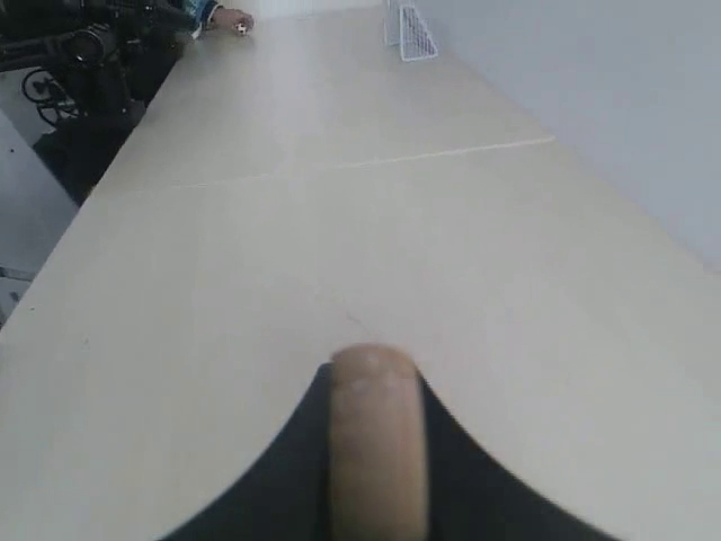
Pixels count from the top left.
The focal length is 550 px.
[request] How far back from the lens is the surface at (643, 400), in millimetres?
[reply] 435 millimetres
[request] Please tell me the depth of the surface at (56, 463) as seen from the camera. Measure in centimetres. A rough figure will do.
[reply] 42 centimetres
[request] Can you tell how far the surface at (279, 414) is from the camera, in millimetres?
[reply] 444 millimetres
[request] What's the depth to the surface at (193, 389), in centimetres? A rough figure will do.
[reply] 47 centimetres
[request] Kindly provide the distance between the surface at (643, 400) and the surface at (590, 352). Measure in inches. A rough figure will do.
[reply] 2 inches
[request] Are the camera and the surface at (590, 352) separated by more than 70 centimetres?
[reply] no
